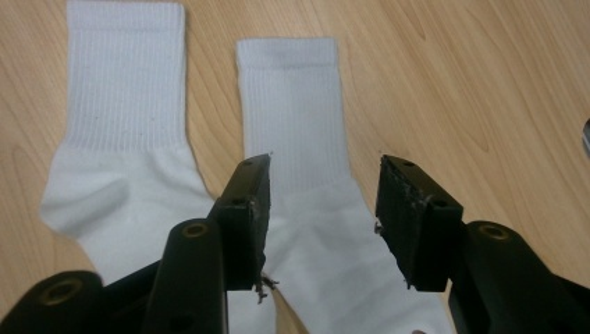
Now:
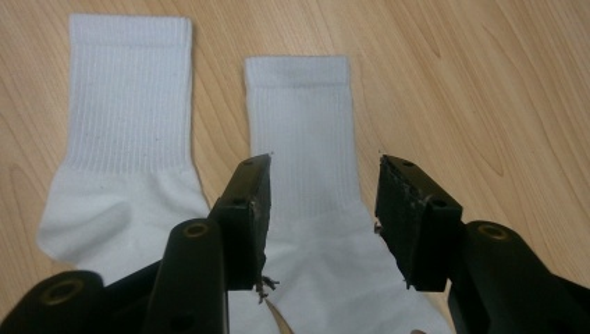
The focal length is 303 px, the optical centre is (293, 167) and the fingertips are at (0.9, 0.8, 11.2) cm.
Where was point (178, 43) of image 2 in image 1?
[172, 27]
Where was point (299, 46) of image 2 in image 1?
[289, 29]
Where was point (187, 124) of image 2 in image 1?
[181, 105]
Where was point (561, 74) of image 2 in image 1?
[543, 54]
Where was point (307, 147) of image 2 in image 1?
[298, 125]
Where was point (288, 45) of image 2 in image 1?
[278, 28]
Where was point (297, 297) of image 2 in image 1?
[289, 268]
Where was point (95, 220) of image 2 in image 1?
[94, 196]
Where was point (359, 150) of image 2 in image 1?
[348, 128]
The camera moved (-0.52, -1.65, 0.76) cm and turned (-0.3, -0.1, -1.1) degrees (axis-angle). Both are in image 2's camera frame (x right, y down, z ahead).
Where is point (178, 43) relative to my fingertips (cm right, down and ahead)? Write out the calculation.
Match in image 1: (172, 27)
Lens distortion: small
With the camera's turn undone = (172, 27) rotated by (0.3, 0.1, 1.1) degrees = (175, 23)
Shift in y = 23 − 43 = -20 px
Pixels from centre = 23 − 167 = -144 px
Depth = (focal length × move down − pixels from centre × move ahead) ÷ shift = (303 × (-1.65) − (-144) × 0.76) ÷ (-20) = (-499.95 − (-109.44)) ÷ (-20) = -390.51 ÷ (-20) = 19.5 cm
Right of the camera = (x − centre x) × depth ÷ focal length = (178 − 293) × 19.5 ÷ 303 = -7.4 cm
Down from the camera = (y − centre y) × depth ÷ focal length = (43 − 167) × 19.5 ÷ 303 = -8.0 cm
Offset = (right, down, depth) − fingertips = (-7.4, -8.0, 19.5) − (0.9, 0.8, 11.2) = (-8.3, -8.8, 8.3) cm
Between the fingers? no
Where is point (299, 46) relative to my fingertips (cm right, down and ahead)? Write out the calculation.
Match in image 1: (289, 29)
Lens distortion: small
With the camera's turn undone = (289, 29) rotated by (0.3, 0.1, 1.1) degrees = (292, 27)
Shift in y = 27 − 46 = -19 px
Pixels from centre = 27 − 167 = -140 px
Depth = (focal length × move down − pixels from centre × move ahead) ÷ shift = (303 × (-1.65) − (-140) × 0.76) ÷ (-19) = (-499.95 − (-106.4)) ÷ (-19) = -393.55 ÷ (-19) = 20.7 cm
Right of the camera = (x − centre x) × depth ÷ focal length = (299 − 293) × 20.7 ÷ 303 = 0.4 cm
Down from the camera = (y − centre y) × depth ÷ focal length = (46 − 167) × 20.7 ÷ 303 = -8.3 cm
Offset = (right, down, depth) − fingertips = (0.4, -8.3, 20.7) − (0.9, 0.8, 11.2) = (-0.5, -9.1, 9.5) cm
Between the fingers? no
